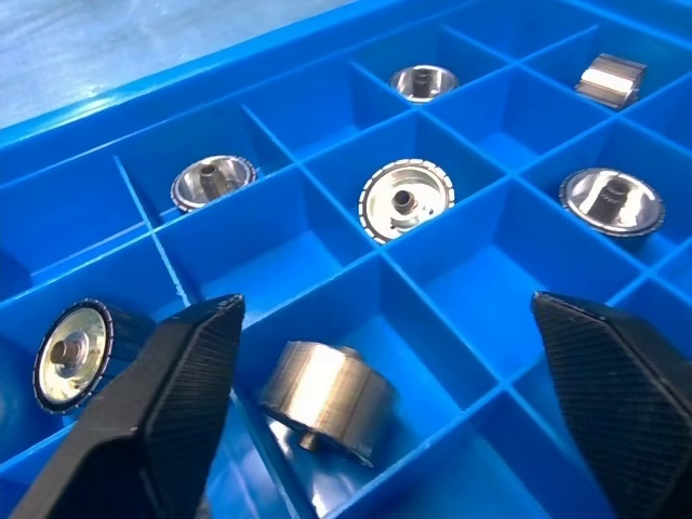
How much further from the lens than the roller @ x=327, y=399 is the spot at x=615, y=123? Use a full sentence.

Relative to the camera, the spot at x=615, y=123 is deeper than the roller @ x=327, y=399 by 0.047 metres.

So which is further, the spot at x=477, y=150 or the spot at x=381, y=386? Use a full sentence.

For the spot at x=477, y=150 versus the spot at x=381, y=386, the deeper object is the spot at x=477, y=150.

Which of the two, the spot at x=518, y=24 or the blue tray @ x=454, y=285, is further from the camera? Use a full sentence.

Looking at the spot at x=518, y=24 and the blue tray @ x=454, y=285, the one further back is the spot at x=518, y=24.

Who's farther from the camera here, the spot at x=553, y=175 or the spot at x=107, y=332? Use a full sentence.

As for the spot at x=553, y=175 and the spot at x=107, y=332, the farther away is the spot at x=553, y=175.

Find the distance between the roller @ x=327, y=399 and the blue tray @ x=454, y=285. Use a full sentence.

The real-world distance between the roller @ x=327, y=399 and the blue tray @ x=454, y=285 is approximately 0.076 metres.

